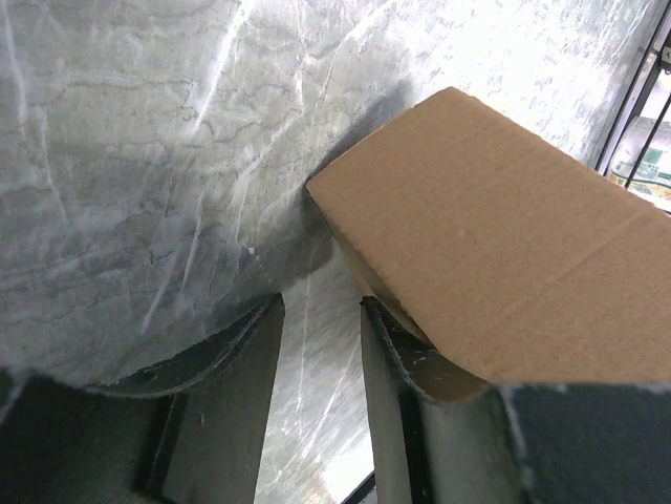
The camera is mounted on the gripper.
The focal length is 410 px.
Question: Distance, the spot at pixel (x=157, y=130) to the box @ (x=504, y=231), in cm? Number only.
Answer: 9.1

Question: Please give distance of the spot at pixel (x=577, y=319) from the spot at pixel (x=560, y=81). Give it in cm. Number only.
Answer: 27.6

Question: Depth of the spot at pixel (x=450, y=105) minus depth of the box @ (x=504, y=231), in cm? Number only.
Answer: 2.5

